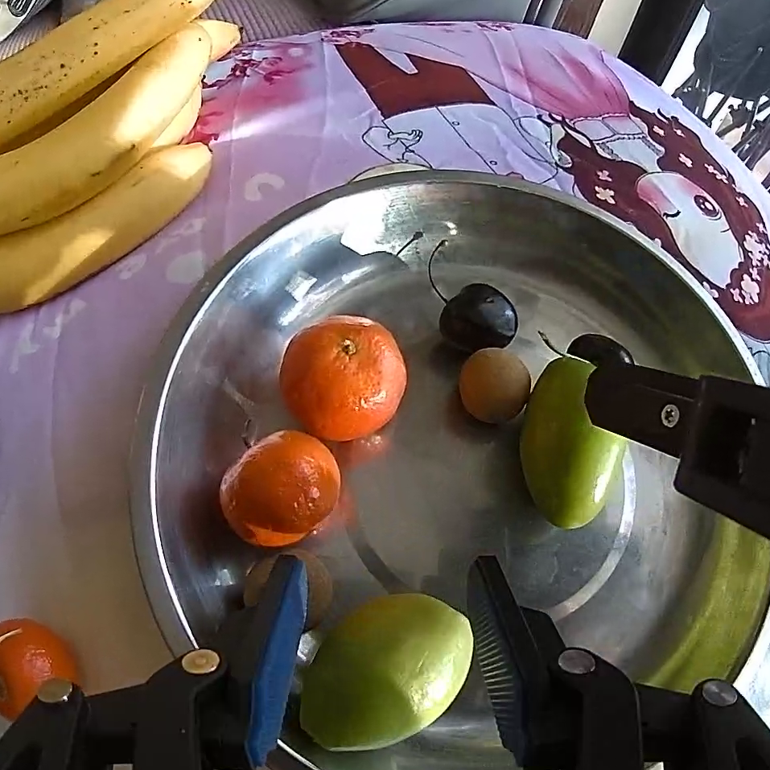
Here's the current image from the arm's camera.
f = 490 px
Operator: open gripper how much for the tangerine @ column 342, row 375? No need to be exact. Write numbers in words.
Robot: four centimetres
Operator: Depth estimate for the steel bowl, please. No need to be exact. Write numbers in words.
Robot: sixteen centimetres
Operator: Not the pixel distance, the real one: how far is the steel bowl @ column 668, row 589 from the tangerine @ column 342, row 375? No need to be exact. Write numbers in words.
Robot: fourteen centimetres
